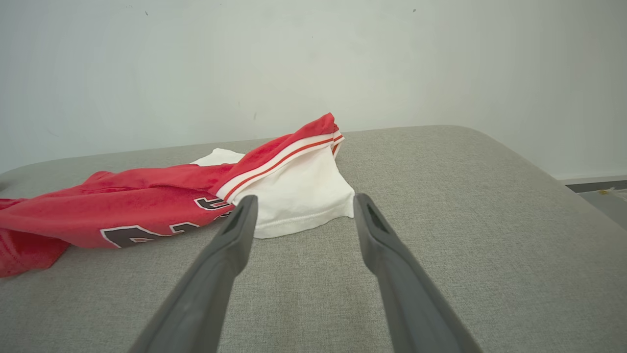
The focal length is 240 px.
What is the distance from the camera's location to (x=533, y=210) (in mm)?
263

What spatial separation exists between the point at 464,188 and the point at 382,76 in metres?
0.395

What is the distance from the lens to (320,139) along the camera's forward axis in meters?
0.289

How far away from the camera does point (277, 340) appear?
179mm

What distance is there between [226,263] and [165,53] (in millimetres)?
659

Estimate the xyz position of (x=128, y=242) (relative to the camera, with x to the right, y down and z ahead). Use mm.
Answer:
(-185, 48, 235)

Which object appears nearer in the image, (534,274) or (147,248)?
(534,274)

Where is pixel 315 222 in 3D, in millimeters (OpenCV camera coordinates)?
(1, 30, 252)

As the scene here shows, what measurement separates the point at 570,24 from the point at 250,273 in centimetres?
85.8

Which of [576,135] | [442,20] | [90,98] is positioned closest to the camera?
[442,20]

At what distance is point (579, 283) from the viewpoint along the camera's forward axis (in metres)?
0.191

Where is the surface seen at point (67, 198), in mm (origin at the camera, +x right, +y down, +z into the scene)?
(-247, 4, 231)

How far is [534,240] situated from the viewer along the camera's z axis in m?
0.228

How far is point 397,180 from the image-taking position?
0.312 m

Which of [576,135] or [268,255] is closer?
[268,255]

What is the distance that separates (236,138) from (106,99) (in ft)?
1.103

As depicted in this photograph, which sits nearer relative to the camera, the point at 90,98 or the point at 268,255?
the point at 268,255

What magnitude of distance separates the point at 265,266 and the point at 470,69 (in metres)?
0.661

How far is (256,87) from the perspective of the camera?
0.587m

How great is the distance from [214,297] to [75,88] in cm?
82.3

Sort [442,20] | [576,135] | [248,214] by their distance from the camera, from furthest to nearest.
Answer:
[576,135], [442,20], [248,214]

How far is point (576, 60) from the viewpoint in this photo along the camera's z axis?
555mm

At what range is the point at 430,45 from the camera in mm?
543
